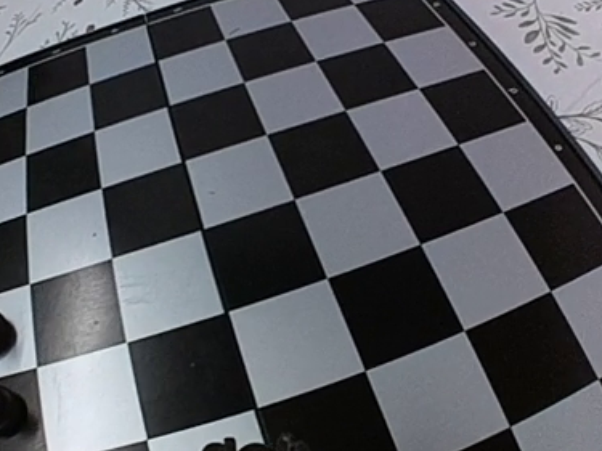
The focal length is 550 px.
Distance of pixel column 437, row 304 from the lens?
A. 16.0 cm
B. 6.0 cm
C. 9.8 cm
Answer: A. 16.0 cm
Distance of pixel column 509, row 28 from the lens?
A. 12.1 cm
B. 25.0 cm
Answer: B. 25.0 cm
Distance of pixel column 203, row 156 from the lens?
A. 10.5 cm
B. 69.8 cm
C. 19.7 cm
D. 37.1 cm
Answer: C. 19.7 cm
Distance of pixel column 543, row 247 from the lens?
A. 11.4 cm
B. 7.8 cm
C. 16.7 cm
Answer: C. 16.7 cm
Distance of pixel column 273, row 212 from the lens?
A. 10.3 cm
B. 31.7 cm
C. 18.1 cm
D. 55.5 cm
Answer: C. 18.1 cm
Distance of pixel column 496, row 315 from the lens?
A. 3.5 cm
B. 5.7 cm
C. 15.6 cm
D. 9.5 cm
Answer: C. 15.6 cm
